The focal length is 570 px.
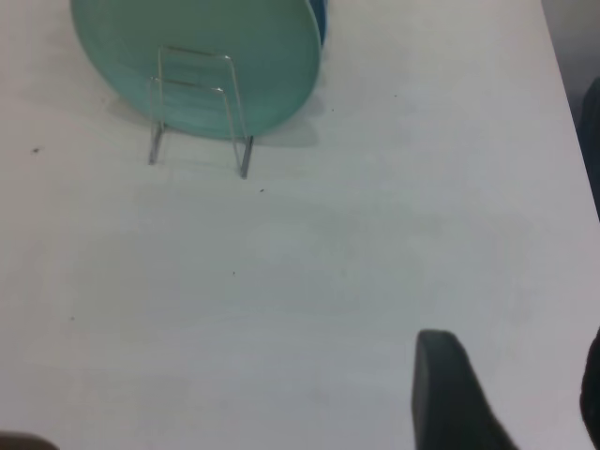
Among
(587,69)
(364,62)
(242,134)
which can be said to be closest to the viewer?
(242,134)

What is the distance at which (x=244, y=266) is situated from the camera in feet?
1.567

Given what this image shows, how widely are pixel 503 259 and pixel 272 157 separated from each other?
0.228m

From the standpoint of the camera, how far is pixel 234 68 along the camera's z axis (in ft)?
1.691

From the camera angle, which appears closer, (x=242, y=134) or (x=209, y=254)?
(x=209, y=254)

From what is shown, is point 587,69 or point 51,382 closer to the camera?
point 51,382

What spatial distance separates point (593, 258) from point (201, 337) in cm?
34.4

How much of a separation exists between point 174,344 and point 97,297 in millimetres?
75

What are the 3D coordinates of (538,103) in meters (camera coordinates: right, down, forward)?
(0.253, -0.131, 0.599)

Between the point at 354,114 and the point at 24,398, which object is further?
the point at 354,114

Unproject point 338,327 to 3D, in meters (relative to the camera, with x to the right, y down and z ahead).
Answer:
(0.035, 0.078, 0.454)

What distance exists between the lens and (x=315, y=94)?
586 mm

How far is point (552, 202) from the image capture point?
532 millimetres

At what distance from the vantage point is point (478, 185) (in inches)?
21.19

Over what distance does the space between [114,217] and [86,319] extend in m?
0.095

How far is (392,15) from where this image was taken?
2.156 ft

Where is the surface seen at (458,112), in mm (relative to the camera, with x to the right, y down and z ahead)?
(167, -119, 585)

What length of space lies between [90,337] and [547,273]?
1.241 feet

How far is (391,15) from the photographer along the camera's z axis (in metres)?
0.657

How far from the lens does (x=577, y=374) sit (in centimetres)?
44.7

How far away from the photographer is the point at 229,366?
17.04 inches

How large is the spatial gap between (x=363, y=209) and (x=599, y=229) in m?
0.214

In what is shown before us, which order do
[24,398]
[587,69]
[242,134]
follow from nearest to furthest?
1. [24,398]
2. [242,134]
3. [587,69]
